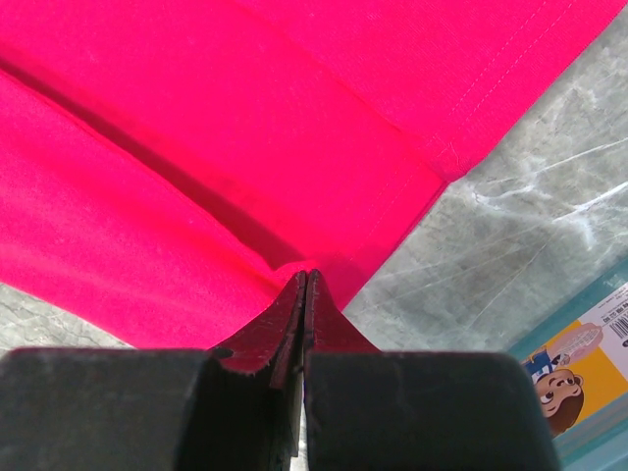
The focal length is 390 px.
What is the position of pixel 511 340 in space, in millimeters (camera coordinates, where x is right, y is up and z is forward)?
(97, -55, 197)

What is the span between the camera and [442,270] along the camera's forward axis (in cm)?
18.6

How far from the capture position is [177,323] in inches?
8.00

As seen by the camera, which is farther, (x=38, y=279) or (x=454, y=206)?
(x=38, y=279)

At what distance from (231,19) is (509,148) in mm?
125

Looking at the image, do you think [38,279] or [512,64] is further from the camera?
[38,279]

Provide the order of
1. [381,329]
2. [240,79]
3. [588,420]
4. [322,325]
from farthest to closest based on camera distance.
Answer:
[381,329], [240,79], [588,420], [322,325]

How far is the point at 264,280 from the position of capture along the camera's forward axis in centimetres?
18.7

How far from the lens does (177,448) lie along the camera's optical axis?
29 mm

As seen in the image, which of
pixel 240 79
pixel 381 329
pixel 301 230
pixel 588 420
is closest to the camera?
pixel 588 420

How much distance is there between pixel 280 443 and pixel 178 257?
0.431 ft

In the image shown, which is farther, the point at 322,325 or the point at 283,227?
the point at 283,227

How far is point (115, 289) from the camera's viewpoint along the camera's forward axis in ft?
0.644

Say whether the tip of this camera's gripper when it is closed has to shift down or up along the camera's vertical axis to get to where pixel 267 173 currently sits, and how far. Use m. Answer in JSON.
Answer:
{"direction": "up", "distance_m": 0.045}

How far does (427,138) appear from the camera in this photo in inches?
5.96

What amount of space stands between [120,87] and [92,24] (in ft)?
0.083

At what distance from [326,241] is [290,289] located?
6.1cm

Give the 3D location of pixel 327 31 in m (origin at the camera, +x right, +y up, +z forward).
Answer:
(0.002, 0.075, 0.143)

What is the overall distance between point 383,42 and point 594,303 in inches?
5.40

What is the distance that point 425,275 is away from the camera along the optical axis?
0.188 metres

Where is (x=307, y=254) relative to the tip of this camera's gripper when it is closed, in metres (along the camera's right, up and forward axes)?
(-0.001, 0.008, 0.034)

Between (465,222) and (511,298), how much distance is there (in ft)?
0.157

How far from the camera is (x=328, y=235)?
0.179 m

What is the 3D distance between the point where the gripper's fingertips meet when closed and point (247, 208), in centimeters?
5.0

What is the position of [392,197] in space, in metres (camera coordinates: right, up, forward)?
(0.031, 0.016, 0.170)

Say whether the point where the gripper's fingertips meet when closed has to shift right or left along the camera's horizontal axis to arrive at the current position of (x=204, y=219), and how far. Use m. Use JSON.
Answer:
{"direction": "left", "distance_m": 0.049}

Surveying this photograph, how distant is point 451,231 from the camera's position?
0.585 ft
